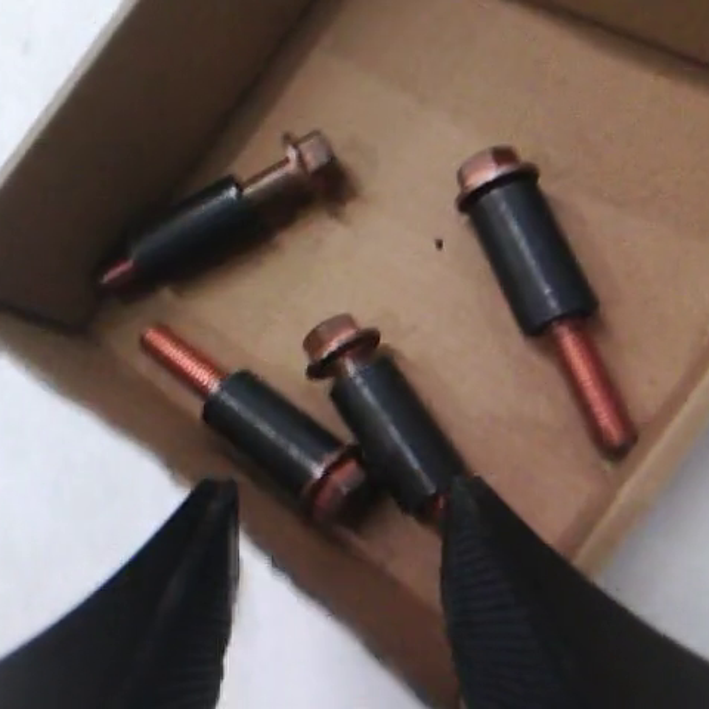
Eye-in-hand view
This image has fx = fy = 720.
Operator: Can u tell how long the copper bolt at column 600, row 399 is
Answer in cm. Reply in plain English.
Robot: The longest measurement of the copper bolt at column 600, row 399 is around 3.1 cm.
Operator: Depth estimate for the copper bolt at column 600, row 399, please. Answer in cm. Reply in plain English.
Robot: From the lens, the copper bolt at column 600, row 399 is about 15.3 cm away.
